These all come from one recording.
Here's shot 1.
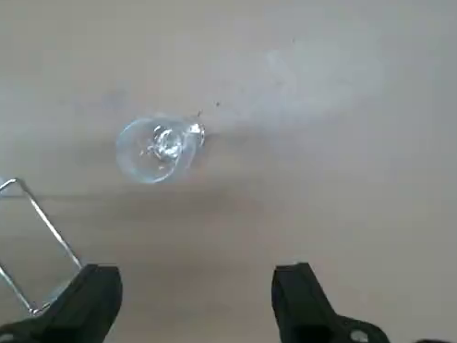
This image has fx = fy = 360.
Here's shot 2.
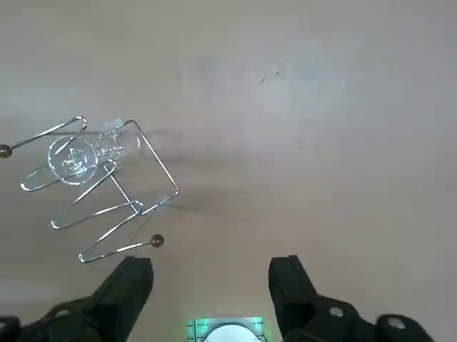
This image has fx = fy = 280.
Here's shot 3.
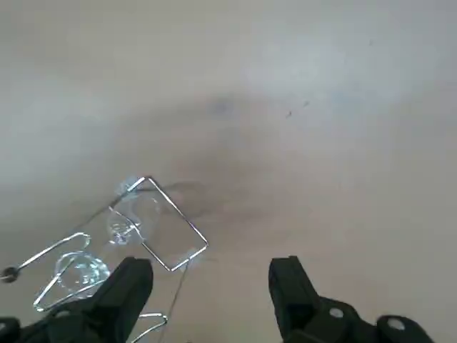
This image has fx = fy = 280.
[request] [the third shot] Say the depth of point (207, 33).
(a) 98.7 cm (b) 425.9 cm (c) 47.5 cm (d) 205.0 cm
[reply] c
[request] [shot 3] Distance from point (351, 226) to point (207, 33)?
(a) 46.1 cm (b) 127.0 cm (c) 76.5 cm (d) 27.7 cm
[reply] a
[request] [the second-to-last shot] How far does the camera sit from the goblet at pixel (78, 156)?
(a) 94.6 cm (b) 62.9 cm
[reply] b
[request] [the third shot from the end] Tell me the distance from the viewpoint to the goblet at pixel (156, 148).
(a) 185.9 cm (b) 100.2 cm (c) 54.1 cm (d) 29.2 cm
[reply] c
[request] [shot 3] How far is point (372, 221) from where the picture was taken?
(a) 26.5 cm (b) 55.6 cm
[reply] b
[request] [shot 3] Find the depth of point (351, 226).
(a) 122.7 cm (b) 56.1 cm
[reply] b
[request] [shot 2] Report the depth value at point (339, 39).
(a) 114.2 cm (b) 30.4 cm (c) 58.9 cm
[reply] c
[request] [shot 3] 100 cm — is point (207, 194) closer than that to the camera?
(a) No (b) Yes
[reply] b
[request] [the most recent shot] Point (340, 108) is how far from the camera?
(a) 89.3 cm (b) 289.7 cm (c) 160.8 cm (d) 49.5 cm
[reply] d
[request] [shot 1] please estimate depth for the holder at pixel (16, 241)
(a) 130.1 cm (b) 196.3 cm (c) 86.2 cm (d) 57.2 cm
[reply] d
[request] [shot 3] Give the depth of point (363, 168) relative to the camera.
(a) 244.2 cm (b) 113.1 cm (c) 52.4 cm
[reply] c
